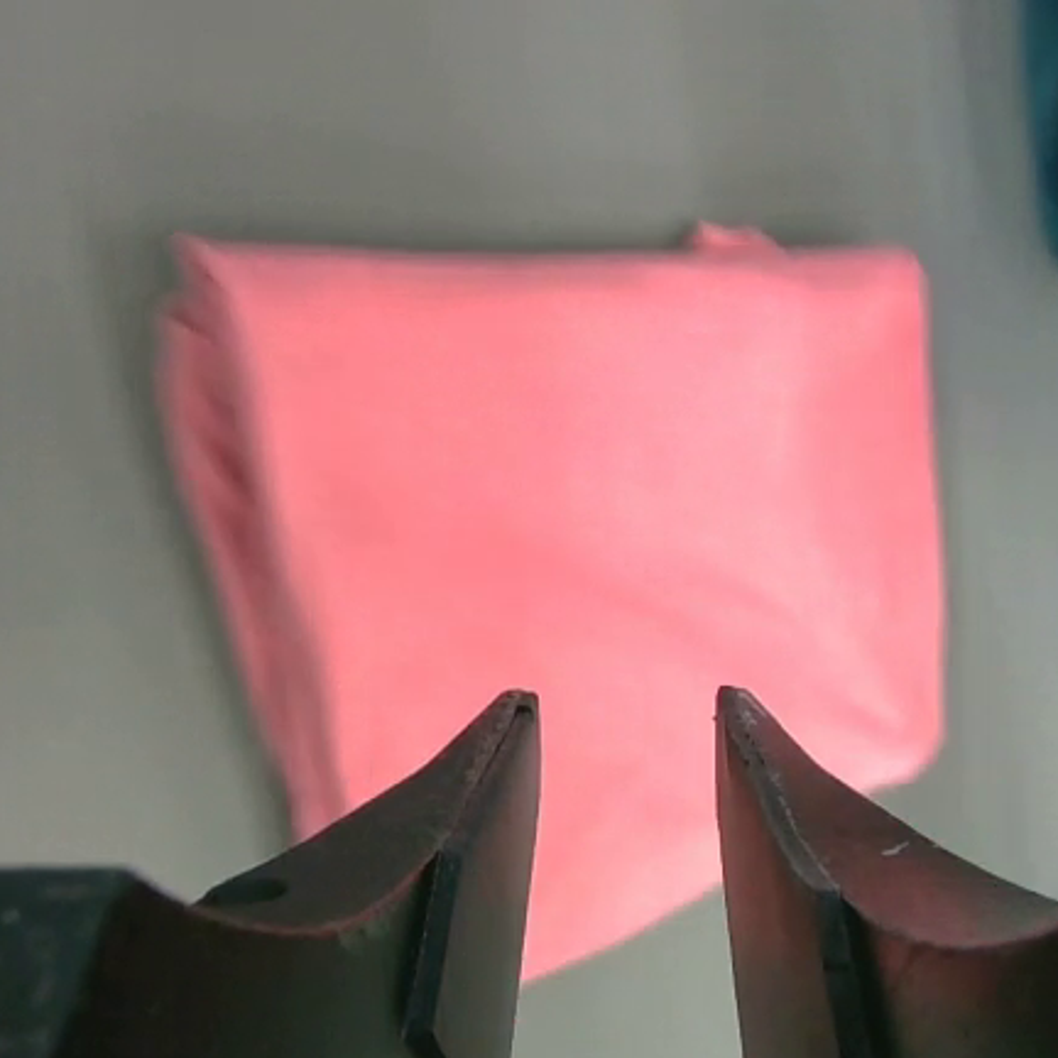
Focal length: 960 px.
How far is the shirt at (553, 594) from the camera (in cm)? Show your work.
Physical size ≈ 20.9 cm
Edge pixels: (545, 257), (562, 969)
Apparent size = sqrt((562 - 545)^2 + (969 - 257)^2) = 712 px
Distance from the camera = focal length * physical size / apparent size = 960 * 20.9 / 712 = 28.2 cm
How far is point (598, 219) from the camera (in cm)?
30.3
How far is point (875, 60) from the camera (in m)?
0.380
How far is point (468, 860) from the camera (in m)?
0.084
